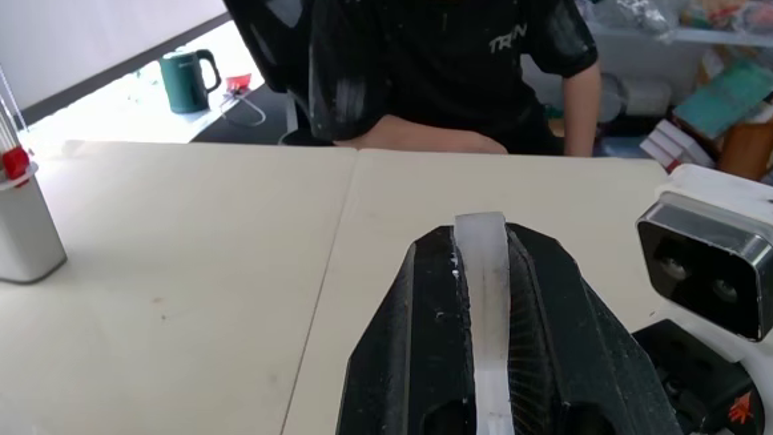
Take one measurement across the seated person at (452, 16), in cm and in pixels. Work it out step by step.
Actual span ~ 46.5 cm
Endpoints: (313, 11), (584, 21)
Span in pixels = sqrt((584 - 313)**2 + (21 - 11)**2) = 271 px
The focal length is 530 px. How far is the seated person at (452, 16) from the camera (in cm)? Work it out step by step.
Depth = focal length * actual span / span in pixels = 530 * 46.5 / 271 = 90.9 cm
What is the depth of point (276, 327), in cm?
39.8
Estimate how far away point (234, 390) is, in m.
0.35
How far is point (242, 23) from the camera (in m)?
0.98
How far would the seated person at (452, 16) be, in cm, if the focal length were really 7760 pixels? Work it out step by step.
Depth = focal length * actual span / span in pixels = 7760 * 46.5 / 271 = 1331.5 cm
